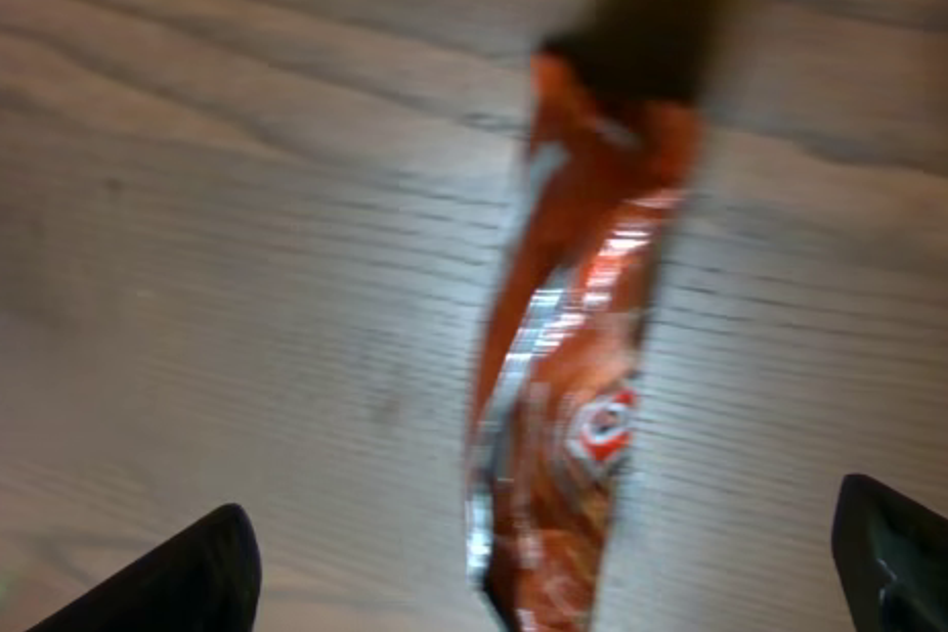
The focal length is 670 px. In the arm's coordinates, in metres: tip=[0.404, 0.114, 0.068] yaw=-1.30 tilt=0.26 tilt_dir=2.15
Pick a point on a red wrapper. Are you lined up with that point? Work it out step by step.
Red wrapper: pixel (551, 303)
Spot straight below the gripper: (580, 372)
Offset right in the image ~ -0.006 m
Offset up in the image ~ 0.017 m
Image right, in the arm's axes = (cos(yaw), sin(yaw)) = (cos(-1.30), sin(-1.30)) = (0.267, -0.964)
Image up, in the arm's axes = (-sin(yaw), cos(yaw)) = (0.964, 0.267)
Move = offset right * image right + offset up * image up = -0.006 * (0.267, -0.964) + 0.017 * (0.964, 0.267) = (0.015, 0.010) m
Target = tip + move = (0.404, 0.114) + (0.015, 0.010) = (0.419, 0.124) m
Distance to move = sqrt(0.015**2 + 0.010**2) = 0.018 m
Lined up (within 0.02 m)? 0.018 < 0.02, so yes
